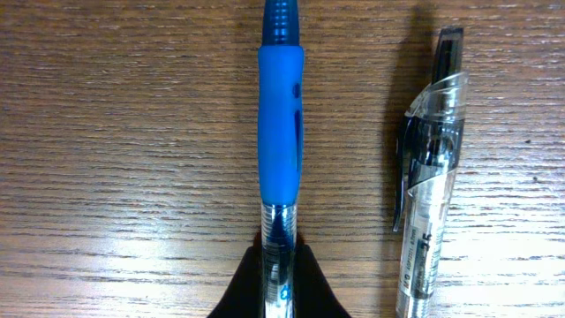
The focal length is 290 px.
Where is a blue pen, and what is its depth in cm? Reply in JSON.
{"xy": [281, 52], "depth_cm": 6.7}
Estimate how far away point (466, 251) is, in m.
0.094
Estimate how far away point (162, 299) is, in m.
0.107
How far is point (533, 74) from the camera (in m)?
0.073
